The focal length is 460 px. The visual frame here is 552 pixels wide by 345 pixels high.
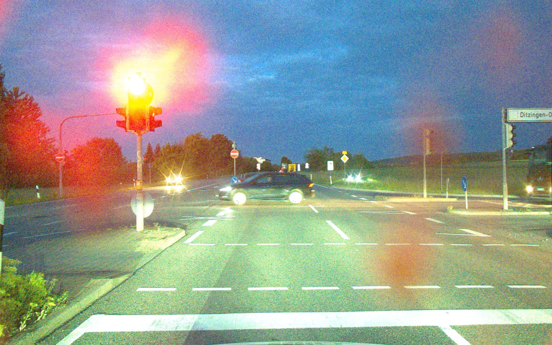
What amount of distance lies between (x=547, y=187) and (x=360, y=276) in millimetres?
20535

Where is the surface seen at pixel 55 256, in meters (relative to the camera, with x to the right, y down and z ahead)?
(-4.04, 1.48, 8.33)

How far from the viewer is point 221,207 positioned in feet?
64.7

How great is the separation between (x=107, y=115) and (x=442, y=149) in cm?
2496

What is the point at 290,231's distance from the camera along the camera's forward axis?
11.8 meters

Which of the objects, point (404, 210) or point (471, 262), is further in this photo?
point (404, 210)

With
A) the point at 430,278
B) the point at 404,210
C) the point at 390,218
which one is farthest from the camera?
the point at 404,210

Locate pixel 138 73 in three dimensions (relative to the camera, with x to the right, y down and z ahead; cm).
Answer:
(-321, -208, 1051)

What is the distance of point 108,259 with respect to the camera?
26.1ft

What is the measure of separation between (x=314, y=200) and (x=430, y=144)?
723cm

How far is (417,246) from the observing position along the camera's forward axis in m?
9.58

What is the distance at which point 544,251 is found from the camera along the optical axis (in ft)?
30.0

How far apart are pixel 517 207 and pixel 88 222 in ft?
56.8

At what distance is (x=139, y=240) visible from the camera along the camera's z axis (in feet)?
31.4

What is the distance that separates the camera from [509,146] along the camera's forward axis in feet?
58.5

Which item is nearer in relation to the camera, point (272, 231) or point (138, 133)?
point (138, 133)

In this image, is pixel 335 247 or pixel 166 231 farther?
pixel 166 231

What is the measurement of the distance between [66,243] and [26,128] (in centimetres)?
3163

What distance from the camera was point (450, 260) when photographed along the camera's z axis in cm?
800

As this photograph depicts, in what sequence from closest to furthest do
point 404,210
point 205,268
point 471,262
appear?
point 205,268
point 471,262
point 404,210

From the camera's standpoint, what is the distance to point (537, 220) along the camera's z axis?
49.4 ft

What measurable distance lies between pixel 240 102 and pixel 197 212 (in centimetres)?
1845

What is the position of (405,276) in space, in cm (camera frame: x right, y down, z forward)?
(183, 149, 678)
